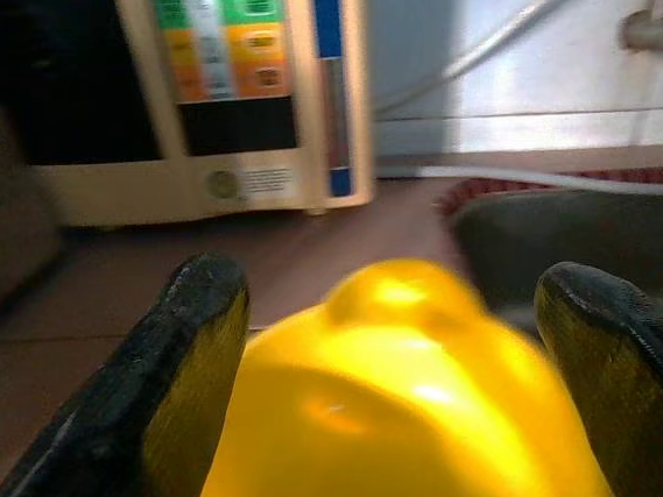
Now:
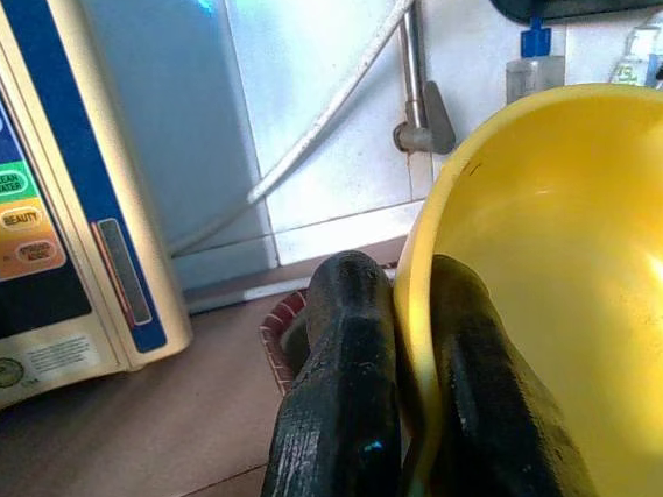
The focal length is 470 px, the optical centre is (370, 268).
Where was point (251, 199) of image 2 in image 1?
[445, 75]
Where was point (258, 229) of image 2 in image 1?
[442, 110]
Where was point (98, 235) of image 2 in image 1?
[322, 72]
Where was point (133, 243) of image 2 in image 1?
[349, 87]
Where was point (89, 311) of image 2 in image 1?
[299, 145]
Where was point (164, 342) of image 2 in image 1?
[353, 192]
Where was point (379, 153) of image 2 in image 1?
[595, 46]
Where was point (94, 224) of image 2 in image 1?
[322, 60]
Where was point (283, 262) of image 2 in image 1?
[459, 149]
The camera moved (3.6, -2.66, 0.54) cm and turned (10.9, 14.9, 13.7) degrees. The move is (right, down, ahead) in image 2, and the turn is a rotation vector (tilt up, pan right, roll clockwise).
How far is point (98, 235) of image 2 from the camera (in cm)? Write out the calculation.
Match in image 1: (322, 72)
Lens distortion: small
With the camera's turn undone = (322, 72) rotated by (-10.9, -14.9, -13.7) degrees = (163, 191)
Disparity in x = 163 - 98 = 65 px
Pixels from centre = 163 - 370 = -207 px
Depth = (focal length * move right - pixels from centre * move ahead) / disparity = (470 * 3.6 - (-207) * 0.54) / 65 = (1692 - (-111.78)) / 65 = 1803.78 / 65 = 27.8 cm
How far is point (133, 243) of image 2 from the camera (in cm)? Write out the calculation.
Match in image 1: (349, 87)
Lens distortion: small
With the camera's turn undone = (349, 87) rotated by (-10.9, -14.9, -13.7) degrees = (195, 201)
Disparity in x = 195 - 133 = 62 px
Pixels from centre = 195 - 370 = -175 px
Depth = (focal length * move right - pixels from centre * move ahead) / disparity = (470 * 3.6 - (-175) * 0.54) / 62 = (1692 - (-94.5)) / 62 = 1786.5 / 62 = 28.8 cm
